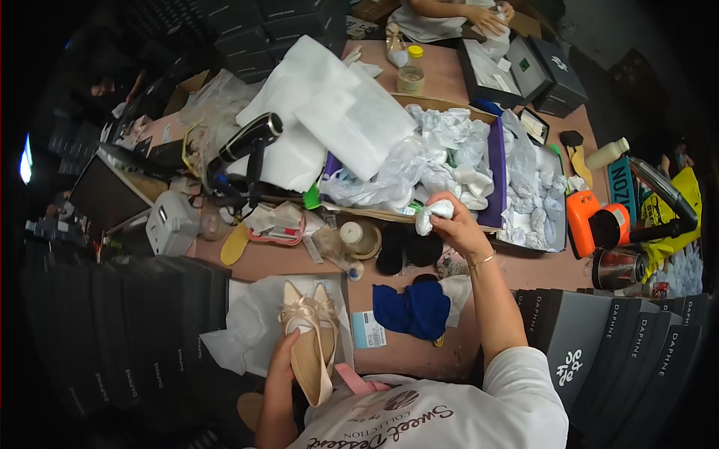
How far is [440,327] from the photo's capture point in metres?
0.51

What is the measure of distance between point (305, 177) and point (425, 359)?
55.0cm

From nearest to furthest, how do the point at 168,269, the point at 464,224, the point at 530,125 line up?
the point at 464,224 → the point at 168,269 → the point at 530,125

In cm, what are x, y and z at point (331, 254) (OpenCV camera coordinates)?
(-9.8, 6.2, 58.6)

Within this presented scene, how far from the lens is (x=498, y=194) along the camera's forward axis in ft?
1.50

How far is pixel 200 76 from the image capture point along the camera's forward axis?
3.374ft

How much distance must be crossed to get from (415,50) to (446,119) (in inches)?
8.91

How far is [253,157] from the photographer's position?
451 mm

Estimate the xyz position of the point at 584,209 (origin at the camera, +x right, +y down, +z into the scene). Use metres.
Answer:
(0.689, -0.065, 0.488)

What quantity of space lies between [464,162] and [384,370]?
59.0 centimetres

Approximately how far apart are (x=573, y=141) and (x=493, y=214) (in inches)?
23.84

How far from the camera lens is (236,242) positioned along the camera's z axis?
0.61 m

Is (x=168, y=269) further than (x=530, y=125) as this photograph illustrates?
No

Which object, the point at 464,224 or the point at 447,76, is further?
the point at 447,76

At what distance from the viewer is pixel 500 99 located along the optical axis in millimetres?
596

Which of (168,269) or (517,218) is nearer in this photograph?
(168,269)

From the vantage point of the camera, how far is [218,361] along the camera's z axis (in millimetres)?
489

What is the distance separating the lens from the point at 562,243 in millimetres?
479

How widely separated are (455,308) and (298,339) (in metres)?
0.38

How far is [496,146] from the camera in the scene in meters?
0.48

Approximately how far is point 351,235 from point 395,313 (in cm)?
25.1

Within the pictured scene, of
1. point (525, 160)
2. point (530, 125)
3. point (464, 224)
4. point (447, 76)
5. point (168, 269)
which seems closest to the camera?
point (464, 224)

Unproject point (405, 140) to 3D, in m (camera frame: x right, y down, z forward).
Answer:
(0.087, -0.213, 0.514)
